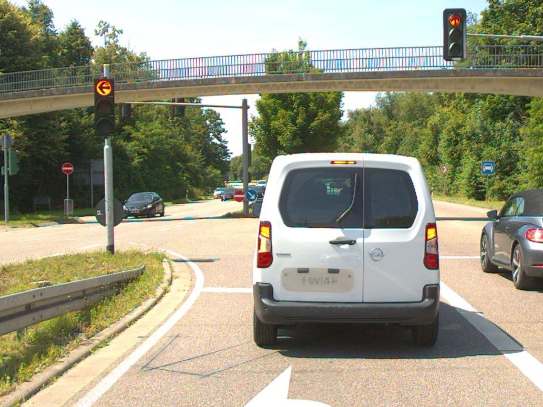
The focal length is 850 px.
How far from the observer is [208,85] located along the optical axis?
40187mm

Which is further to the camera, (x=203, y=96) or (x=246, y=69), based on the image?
(x=203, y=96)

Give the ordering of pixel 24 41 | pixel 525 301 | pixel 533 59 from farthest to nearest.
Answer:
1. pixel 24 41
2. pixel 533 59
3. pixel 525 301

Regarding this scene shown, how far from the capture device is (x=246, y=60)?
3944 centimetres

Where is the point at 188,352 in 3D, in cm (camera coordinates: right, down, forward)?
(-76, 131, 795)

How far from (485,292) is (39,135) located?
5507 cm

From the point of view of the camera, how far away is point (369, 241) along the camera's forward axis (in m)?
7.61

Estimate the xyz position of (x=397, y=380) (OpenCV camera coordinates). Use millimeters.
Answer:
(1009, 1355, 6764)

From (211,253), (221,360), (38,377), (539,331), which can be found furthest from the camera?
(211,253)

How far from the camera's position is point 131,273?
1261cm

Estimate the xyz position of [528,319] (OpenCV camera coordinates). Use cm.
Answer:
(298, 129, 970)

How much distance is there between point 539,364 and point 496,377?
76cm

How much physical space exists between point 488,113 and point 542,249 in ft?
160

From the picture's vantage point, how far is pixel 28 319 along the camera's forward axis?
7735 mm

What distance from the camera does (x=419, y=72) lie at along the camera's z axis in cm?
3654

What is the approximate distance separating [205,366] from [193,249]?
1378 centimetres

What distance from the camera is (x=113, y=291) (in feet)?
36.0

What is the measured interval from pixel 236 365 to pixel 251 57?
32980mm

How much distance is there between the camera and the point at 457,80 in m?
36.9

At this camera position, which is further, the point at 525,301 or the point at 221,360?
the point at 525,301

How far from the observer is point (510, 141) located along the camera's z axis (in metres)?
57.2

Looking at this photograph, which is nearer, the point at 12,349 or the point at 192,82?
the point at 12,349

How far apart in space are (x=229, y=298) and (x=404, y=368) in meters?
4.70
